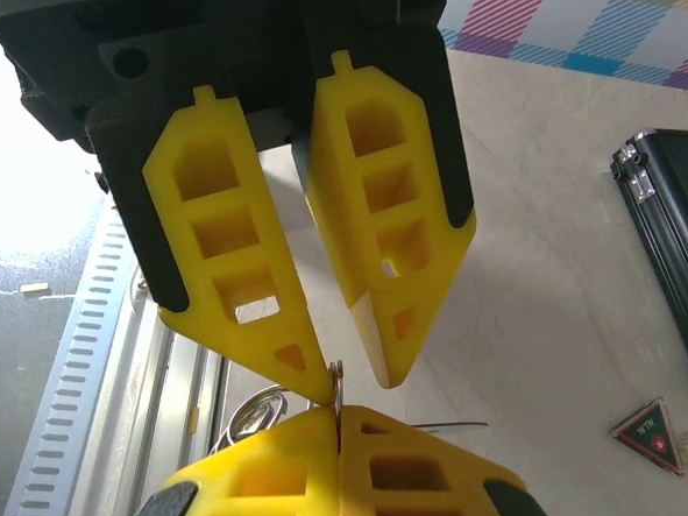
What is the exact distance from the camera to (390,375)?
97 mm

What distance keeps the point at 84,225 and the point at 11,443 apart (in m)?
0.188

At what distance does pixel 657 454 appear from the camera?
1.341ft

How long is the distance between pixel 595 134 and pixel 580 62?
186 mm

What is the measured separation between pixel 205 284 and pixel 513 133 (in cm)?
56.4

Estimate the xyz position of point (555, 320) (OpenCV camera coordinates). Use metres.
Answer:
(0.211, 0.063, 0.459)

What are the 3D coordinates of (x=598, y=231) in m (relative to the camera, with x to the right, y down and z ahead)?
(0.288, -0.030, 0.523)

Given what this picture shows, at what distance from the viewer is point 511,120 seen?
58.0 cm

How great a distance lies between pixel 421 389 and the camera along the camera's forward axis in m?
0.403

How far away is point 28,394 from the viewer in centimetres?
34.2

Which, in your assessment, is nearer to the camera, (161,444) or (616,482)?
(161,444)

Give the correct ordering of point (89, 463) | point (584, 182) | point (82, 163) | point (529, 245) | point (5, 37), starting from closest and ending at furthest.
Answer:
point (5, 37), point (89, 463), point (82, 163), point (529, 245), point (584, 182)

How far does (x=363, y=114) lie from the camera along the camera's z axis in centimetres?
8.9

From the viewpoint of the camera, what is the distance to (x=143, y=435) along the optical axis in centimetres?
34.4

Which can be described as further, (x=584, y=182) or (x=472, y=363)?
(x=584, y=182)

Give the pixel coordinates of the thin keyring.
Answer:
(337, 383)

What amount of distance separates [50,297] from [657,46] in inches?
33.37

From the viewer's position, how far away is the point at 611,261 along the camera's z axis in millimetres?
506
